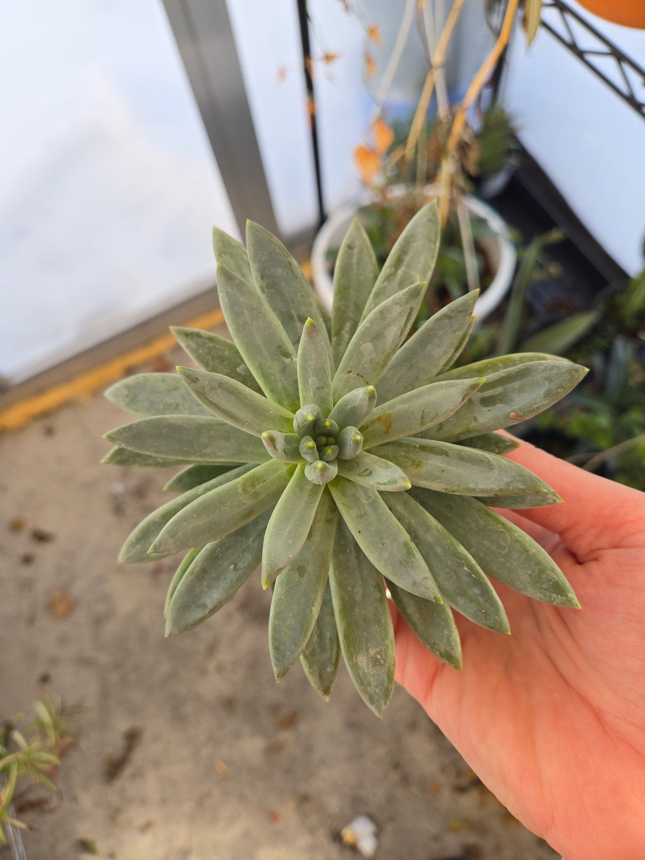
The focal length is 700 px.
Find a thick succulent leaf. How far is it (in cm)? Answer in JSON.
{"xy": [362, 621], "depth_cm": 20.1}
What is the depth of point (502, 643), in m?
0.27
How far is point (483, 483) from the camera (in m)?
0.19
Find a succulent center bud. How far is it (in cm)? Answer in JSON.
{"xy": [323, 443], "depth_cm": 20.1}
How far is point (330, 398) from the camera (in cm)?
19.8
